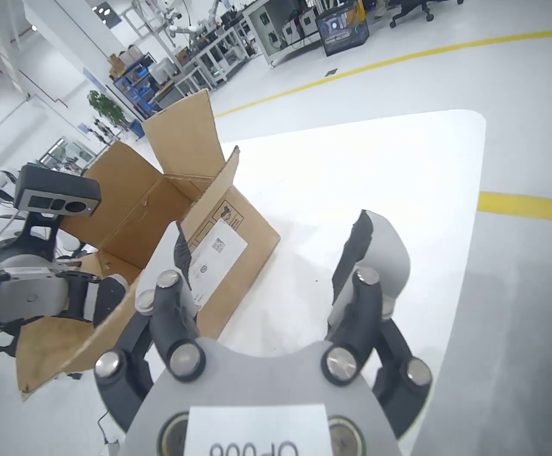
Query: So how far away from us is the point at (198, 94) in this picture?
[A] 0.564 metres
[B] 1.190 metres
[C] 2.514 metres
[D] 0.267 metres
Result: [D]
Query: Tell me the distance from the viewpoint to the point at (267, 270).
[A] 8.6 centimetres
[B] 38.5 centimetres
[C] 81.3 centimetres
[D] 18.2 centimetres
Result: [B]
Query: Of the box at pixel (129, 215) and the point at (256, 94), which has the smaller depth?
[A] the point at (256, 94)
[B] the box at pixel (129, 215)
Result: [B]
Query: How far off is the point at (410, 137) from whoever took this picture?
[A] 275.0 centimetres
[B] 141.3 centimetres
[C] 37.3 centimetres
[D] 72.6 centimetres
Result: [C]
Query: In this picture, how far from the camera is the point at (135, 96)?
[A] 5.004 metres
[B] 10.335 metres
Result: [A]
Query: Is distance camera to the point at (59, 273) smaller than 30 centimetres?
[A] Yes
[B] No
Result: [A]
